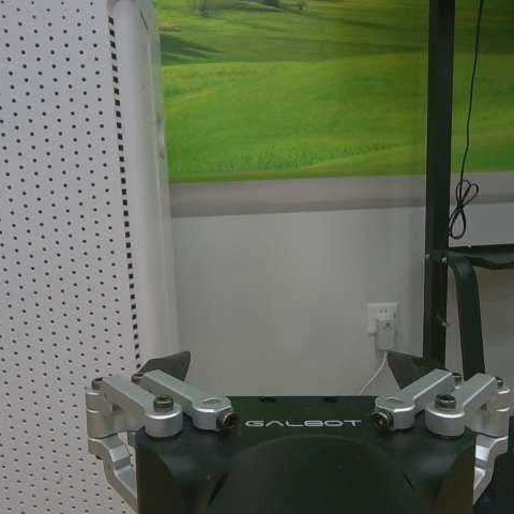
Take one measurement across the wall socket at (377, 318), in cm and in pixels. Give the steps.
Physical span: about 7.6 cm
Endpoints: (367, 318), (395, 318)
Span in pixels = 395 - 367 = 28 px
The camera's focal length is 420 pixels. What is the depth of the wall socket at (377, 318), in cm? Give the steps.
Distance from the camera = focal length * physical span / span in pixels = 420 * 7.6 / 28 = 114.0 cm
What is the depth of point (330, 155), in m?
1.086
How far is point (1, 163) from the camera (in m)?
0.521
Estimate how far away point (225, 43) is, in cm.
102.4
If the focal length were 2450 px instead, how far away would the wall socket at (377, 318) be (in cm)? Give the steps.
Distance from the camera = focal length * physical span / span in pixels = 2450 * 7.6 / 28 = 665.0 cm
